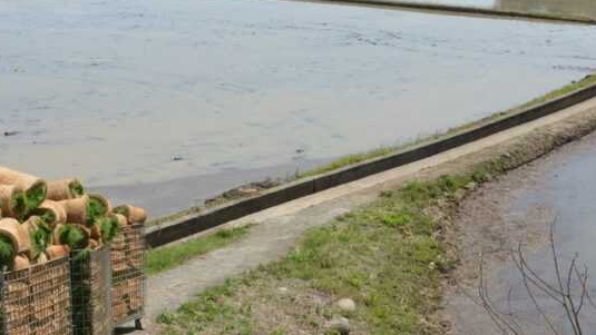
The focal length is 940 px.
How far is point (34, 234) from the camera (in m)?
5.90
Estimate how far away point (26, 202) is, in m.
6.17
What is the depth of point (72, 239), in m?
6.27
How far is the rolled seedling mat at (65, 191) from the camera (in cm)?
687.1
